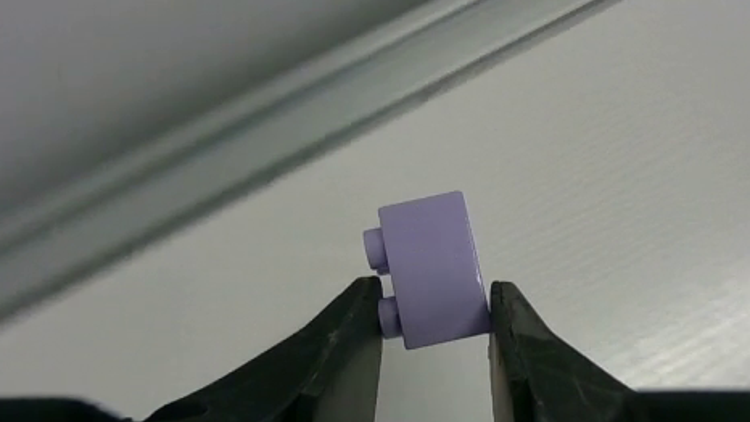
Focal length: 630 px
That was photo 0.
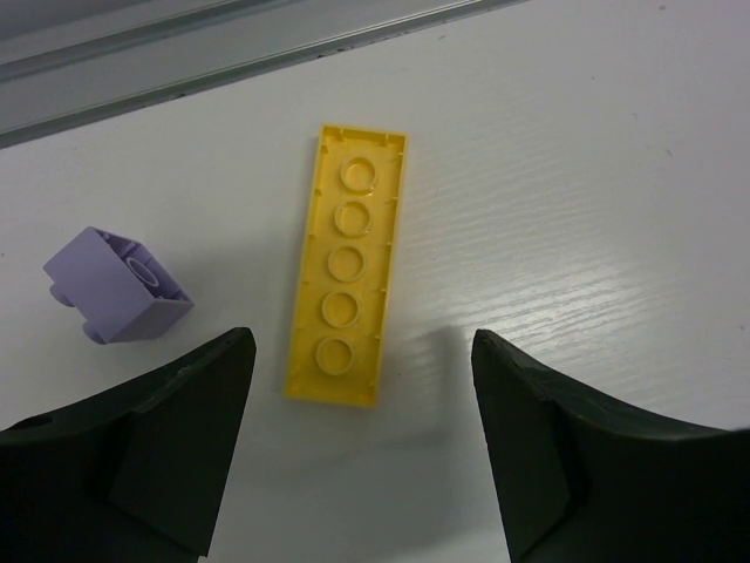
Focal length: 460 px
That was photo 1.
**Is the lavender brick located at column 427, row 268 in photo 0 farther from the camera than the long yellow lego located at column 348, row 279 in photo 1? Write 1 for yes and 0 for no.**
0

